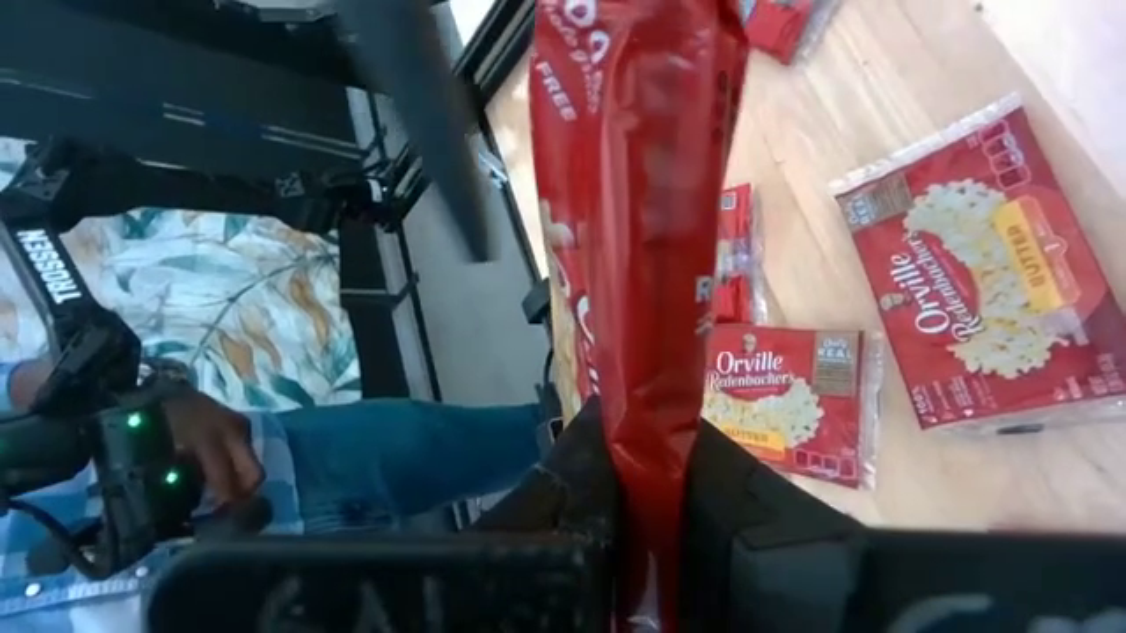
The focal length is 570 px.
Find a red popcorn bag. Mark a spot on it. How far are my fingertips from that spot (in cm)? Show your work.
Where the fingertips would meet: at (620, 417), depth ≈ 10.9 cm
Red popcorn bag: at (1003, 317), depth ≈ 31.1 cm
Forward = object depth - fingertip depth = 31.1 - 10.9 = 20.2 cm
Right of the fingertips ≈ 23.1 cm
Down from the fingertips ≈ -2.0 cm
Distance = √(forward² + right² + down²) = √(20.2² + 23.1² + (-2.0)²) = 30.8 cm
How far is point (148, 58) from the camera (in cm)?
239.2
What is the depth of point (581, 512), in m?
0.06
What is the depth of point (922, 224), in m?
0.34
